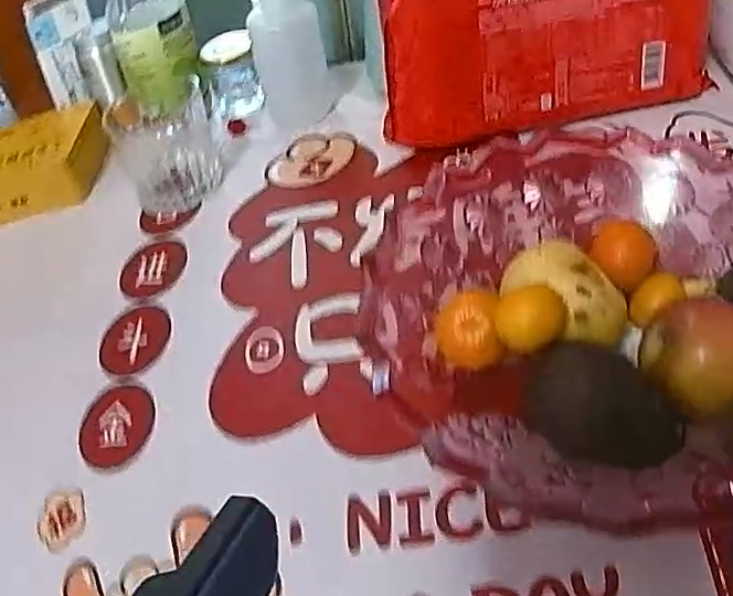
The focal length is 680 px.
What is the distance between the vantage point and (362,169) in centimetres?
53.0

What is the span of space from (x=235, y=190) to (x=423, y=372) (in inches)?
11.01

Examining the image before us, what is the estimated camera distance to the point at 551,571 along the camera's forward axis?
0.973 feet

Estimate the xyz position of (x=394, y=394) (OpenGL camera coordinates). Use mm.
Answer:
(12, -43, -298)

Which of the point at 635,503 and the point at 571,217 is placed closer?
the point at 635,503

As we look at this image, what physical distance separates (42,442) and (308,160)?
30.0 centimetres

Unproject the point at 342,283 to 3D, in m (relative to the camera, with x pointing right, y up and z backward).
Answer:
(-0.016, 0.010, -0.449)

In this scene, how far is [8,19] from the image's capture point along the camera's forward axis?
1.979 feet

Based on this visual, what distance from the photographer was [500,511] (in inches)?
12.72

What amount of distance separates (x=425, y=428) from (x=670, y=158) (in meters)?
0.248

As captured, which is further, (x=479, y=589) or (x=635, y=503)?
(x=479, y=589)

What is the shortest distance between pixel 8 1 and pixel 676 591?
0.761m

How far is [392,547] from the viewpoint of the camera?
0.321 metres

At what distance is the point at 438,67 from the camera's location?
1.546 feet

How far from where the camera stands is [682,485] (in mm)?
267

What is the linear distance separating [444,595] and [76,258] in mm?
390

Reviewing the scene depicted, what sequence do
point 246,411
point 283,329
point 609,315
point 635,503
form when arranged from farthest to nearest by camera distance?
1. point 283,329
2. point 246,411
3. point 609,315
4. point 635,503

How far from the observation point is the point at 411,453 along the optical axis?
356mm

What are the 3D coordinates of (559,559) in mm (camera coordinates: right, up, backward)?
(90, -126, -300)

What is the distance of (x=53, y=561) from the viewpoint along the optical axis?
1.126 ft

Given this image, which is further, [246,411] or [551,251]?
[246,411]

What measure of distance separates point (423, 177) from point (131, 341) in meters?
0.246

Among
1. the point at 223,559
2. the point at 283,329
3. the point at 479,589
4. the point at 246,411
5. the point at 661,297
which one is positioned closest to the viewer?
the point at 223,559
